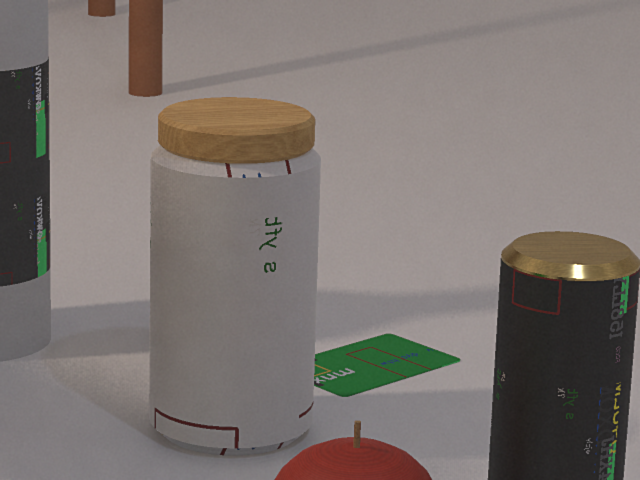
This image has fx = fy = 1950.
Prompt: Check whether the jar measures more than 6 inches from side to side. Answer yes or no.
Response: No

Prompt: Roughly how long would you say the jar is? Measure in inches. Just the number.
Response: 6.4

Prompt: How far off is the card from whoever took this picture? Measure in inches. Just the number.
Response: 39.5

